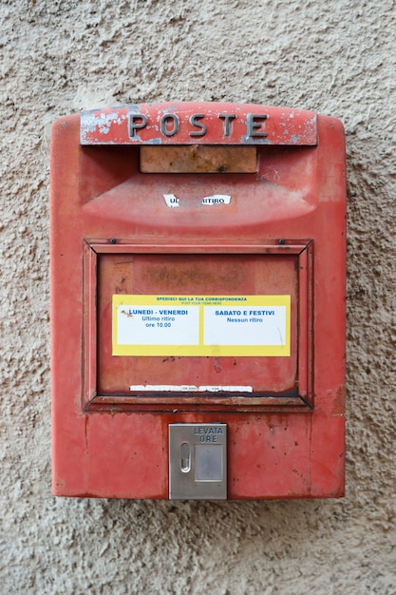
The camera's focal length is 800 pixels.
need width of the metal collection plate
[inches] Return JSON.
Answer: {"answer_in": 3.0}
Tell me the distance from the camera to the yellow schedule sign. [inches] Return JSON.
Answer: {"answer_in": 41.7}
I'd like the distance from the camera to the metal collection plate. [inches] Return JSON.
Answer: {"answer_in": 41.8}
